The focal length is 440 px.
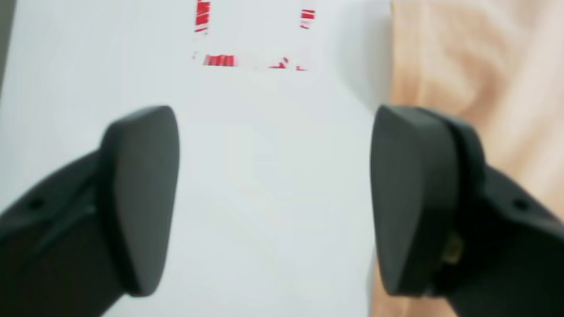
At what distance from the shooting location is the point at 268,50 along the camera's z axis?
0.31 meters

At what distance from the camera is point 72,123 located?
32.6 centimetres

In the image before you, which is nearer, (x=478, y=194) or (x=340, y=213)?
(x=478, y=194)

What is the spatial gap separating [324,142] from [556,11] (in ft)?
0.57

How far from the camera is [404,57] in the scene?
0.973 feet

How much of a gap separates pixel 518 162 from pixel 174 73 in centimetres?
23.8

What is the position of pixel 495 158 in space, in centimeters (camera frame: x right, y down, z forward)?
(13.4, 0.0, 27.6)

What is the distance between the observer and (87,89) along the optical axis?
1.078 feet

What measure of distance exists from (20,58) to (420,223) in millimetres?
355

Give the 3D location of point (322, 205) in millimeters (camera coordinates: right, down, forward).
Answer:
(26, 31, 289)

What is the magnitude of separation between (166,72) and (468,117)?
0.688 feet

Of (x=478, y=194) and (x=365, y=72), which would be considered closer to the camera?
(x=478, y=194)

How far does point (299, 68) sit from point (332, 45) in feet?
0.09

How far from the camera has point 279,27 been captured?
0.31 meters

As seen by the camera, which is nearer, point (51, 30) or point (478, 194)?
point (478, 194)

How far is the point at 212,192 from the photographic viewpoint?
0.30 meters

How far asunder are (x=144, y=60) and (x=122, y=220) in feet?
0.87

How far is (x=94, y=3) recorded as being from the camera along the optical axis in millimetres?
341

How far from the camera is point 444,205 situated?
0.08 metres

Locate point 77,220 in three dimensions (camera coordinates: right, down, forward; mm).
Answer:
(-36, 11, 78)

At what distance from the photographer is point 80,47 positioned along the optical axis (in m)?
0.34
